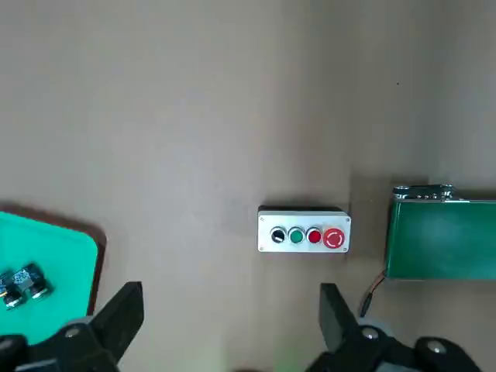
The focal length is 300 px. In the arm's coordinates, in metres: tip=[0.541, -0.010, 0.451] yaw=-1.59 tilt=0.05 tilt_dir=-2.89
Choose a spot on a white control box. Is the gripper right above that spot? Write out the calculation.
White control box: pixel (304, 232)
Where the gripper would land: (246, 176)
Gap right in the image ≈ 0.107 m
Gap up in the image ≈ -0.094 m
Image right, in the arm's axes = (cos(yaw), sin(yaw)) = (cos(-1.59), sin(-1.59)) = (-0.019, -1.000)
Image up, in the arm's axes = (-sin(yaw), cos(yaw)) = (1.000, -0.019)
Move = gap right · image right + gap up · image up = 0.107 · (-0.019, -1.000) + (-0.094) · (1.000, -0.019) = (-0.096, -0.105) m
New position = tip + move = (0.541, -0.010) + (-0.096, -0.105) = (0.445, -0.115) m
Length of the move = √((-0.096)² + (-0.105)²) = 0.142 m
Lined up (within 0.02 m)? 0.142 ≥ 0.02, so no
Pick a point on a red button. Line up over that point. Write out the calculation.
Red button: pixel (333, 235)
Where the gripper would land: (246, 176)
Gap right in the image ≈ 0.158 m
Gap up in the image ≈ -0.097 m
Image right, in the arm's axes = (cos(yaw), sin(yaw)) = (cos(-1.59), sin(-1.59)) = (-0.019, -1.000)
Image up, in the arm's axes = (-sin(yaw), cos(yaw)) = (1.000, -0.019)
Move = gap right · image right + gap up · image up = 0.158 · (-0.019, -1.000) + (-0.097) · (1.000, -0.019) = (-0.100, -0.156) m
New position = tip + move = (0.541, -0.010) + (-0.100, -0.156) = (0.441, -0.166) m
Length of the move = √((-0.100)² + (-0.156)²) = 0.185 m
Lined up to begin with (within 0.02 m)? 0.185 ≥ 0.02, so no
